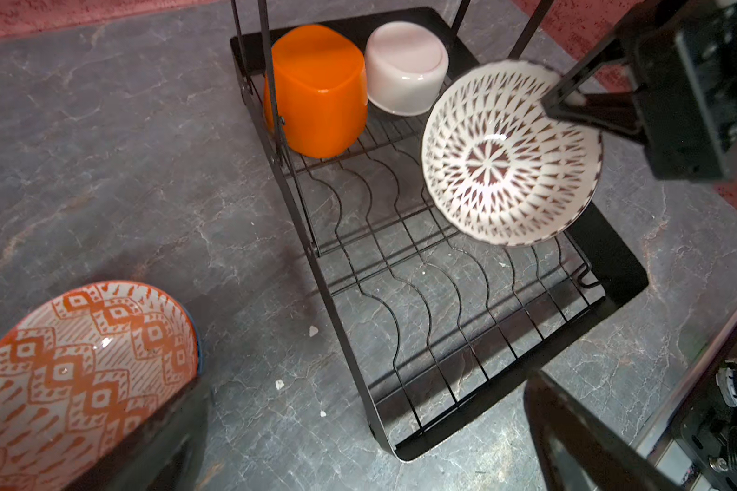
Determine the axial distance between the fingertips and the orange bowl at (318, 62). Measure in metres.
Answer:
0.269
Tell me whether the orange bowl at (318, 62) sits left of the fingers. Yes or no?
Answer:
yes
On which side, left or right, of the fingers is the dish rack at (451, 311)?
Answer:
right
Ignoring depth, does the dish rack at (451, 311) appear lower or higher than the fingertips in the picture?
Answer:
higher
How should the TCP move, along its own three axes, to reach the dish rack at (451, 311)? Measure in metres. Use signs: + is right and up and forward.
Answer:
0.088, -0.143, 0.181
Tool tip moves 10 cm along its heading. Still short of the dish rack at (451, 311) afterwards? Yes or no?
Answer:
yes
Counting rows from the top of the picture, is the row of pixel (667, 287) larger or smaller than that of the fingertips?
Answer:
smaller
